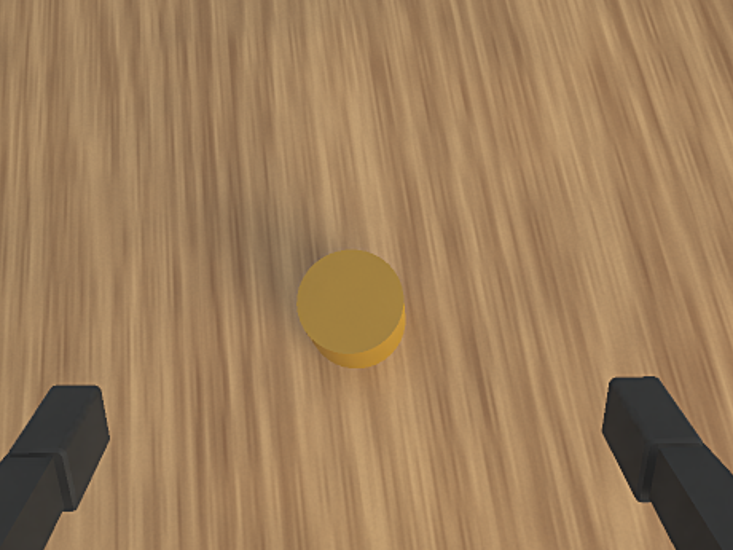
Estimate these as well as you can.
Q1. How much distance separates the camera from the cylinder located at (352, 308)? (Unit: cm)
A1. about 19.3 centimeters

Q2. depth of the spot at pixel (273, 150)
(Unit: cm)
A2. about 23.6 centimeters

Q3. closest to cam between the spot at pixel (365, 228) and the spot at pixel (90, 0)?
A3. the spot at pixel (365, 228)

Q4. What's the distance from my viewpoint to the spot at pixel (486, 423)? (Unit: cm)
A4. about 20.4 centimeters

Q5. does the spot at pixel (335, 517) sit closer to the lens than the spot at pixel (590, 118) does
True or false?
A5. true

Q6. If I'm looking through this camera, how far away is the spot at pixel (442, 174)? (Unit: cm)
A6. about 22.9 centimeters

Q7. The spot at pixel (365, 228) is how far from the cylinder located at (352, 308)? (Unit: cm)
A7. about 4.0 centimeters

